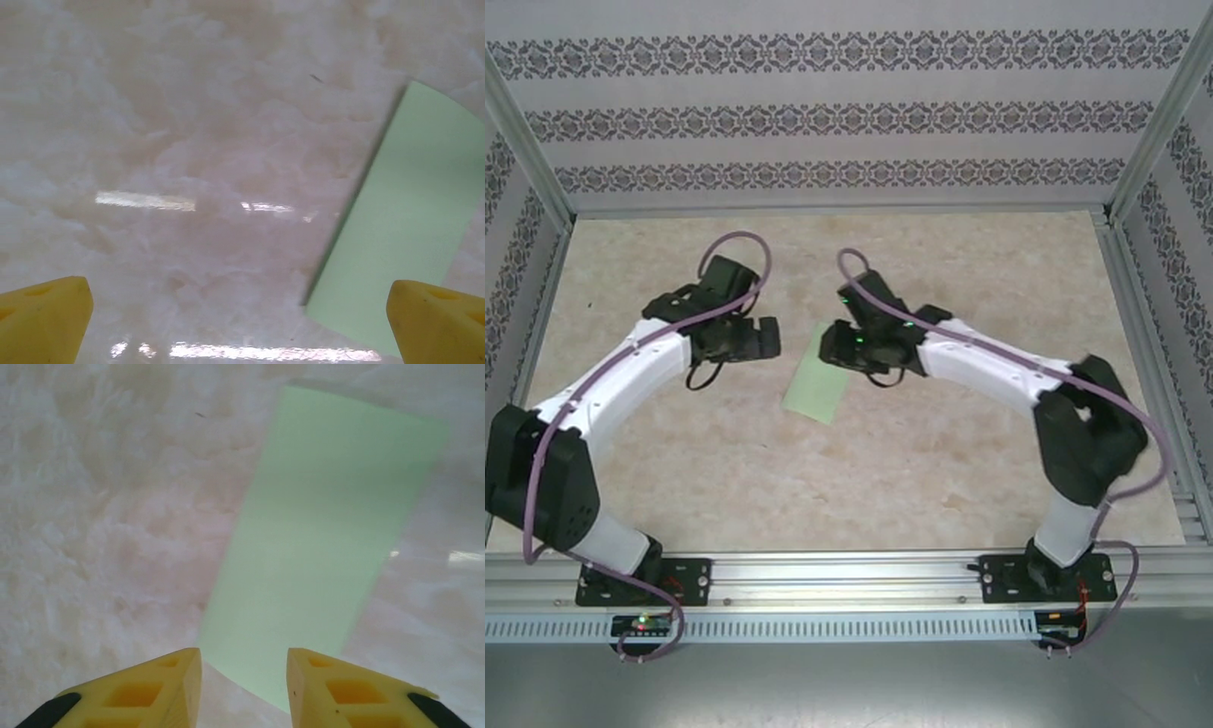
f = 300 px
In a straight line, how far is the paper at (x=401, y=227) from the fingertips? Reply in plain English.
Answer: Looks like 185 mm.
